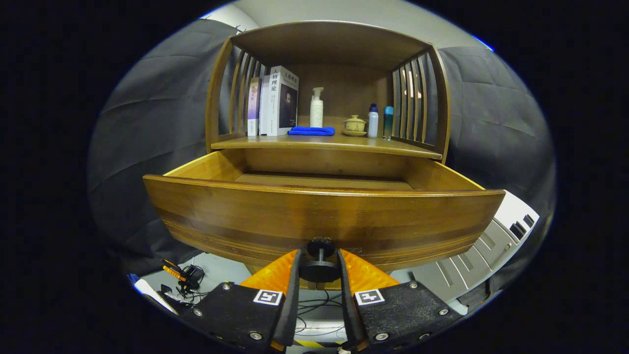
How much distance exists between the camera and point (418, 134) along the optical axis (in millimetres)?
392

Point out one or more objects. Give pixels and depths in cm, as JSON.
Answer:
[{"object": "folded blue cloth", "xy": [311, 131], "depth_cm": 47.9}, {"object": "countertop stand books", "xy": [275, 101], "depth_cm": 40.2}, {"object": "lidded tea cup", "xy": [354, 125], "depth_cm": 48.6}, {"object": "wooden drawer", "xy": [324, 216], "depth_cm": 12.1}, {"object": "white pump bottle", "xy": [316, 108], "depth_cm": 48.6}]

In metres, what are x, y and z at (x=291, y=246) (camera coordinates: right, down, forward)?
(-0.024, 0.066, 0.135)

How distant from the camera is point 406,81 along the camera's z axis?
375mm

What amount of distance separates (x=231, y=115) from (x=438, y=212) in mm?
502

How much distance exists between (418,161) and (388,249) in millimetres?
326

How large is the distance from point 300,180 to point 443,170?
1.110 feet

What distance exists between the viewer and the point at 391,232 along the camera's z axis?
4.92 inches

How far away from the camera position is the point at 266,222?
12.7cm

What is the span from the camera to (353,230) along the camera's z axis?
12.5cm

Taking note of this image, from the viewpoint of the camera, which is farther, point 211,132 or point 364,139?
point 364,139

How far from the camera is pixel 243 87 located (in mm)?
373

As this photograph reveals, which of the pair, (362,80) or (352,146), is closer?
(352,146)

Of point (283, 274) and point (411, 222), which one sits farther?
point (411, 222)

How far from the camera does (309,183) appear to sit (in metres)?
0.391

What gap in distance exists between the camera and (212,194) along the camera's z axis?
0.123m

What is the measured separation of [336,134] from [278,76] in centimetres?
29.7

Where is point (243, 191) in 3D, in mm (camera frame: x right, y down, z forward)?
(-60, 7, 119)
